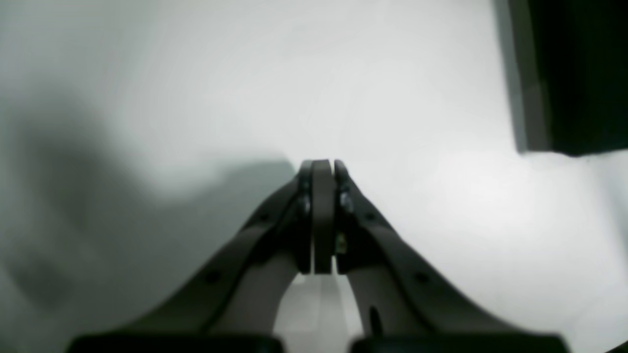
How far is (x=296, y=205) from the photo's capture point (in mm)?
91

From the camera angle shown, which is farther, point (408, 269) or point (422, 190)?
point (422, 190)

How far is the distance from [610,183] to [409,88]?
111mm

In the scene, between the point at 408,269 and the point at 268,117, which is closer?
the point at 408,269

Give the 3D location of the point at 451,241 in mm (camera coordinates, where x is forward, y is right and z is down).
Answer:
(138, 68, 32)

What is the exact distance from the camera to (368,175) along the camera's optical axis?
139 millimetres

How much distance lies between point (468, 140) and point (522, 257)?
66 millimetres

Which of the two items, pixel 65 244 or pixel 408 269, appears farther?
pixel 65 244

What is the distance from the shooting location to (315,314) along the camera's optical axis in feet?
0.469

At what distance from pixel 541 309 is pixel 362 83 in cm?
15.0

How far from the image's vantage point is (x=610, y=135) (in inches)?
4.97

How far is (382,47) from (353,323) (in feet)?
0.480

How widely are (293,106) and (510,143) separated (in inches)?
4.46

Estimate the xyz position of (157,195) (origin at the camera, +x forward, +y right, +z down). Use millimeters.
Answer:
(150, -92, 9)

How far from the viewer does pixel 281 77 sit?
0.463 feet

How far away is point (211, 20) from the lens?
0.471ft

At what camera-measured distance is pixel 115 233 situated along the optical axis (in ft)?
0.508

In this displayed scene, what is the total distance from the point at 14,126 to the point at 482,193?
0.903 feet

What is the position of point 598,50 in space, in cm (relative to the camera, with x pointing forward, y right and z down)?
(12.4, 13.3, -6.2)

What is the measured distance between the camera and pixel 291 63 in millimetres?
141

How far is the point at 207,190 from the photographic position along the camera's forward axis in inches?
5.73
